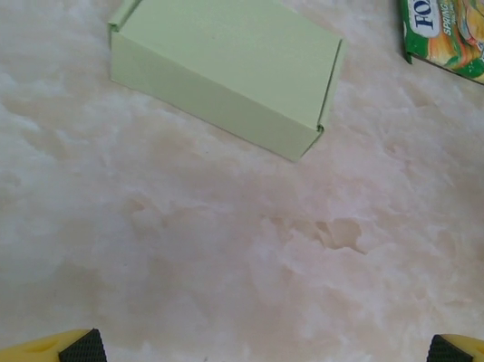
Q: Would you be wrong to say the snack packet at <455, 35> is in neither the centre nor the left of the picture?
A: No.
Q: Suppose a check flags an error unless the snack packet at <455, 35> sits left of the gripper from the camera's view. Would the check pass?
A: No.
